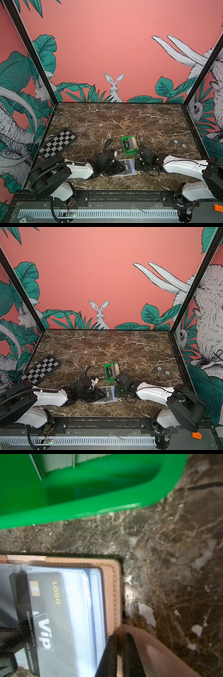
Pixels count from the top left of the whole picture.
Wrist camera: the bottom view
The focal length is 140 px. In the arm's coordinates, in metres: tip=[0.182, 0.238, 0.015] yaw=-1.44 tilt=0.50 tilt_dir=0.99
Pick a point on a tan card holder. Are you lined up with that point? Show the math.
Tan card holder: pixel (110, 586)
Spot straight below the gripper: (120, 636)
Offset right in the image ≈ -0.003 m
Offset up in the image ≈ 0.036 m
Image right, in the arm's axes = (cos(yaw), sin(yaw)) = (cos(-1.44), sin(-1.44)) = (0.130, -0.991)
Image up, in the arm's axes = (-sin(yaw), cos(yaw)) = (0.991, 0.130)
Move = offset right × image right + offset up × image up = -0.003 × (0.130, -0.991) + 0.036 × (0.991, 0.130) = (0.035, 0.008) m
New position = tip + move = (0.182, 0.238) + (0.035, 0.008) = (0.217, 0.246) m
Length of the move = √(0.035² + 0.008²) = 0.036 m
Lined up (within 0.02 m)? 0.036 ≥ 0.02, so no
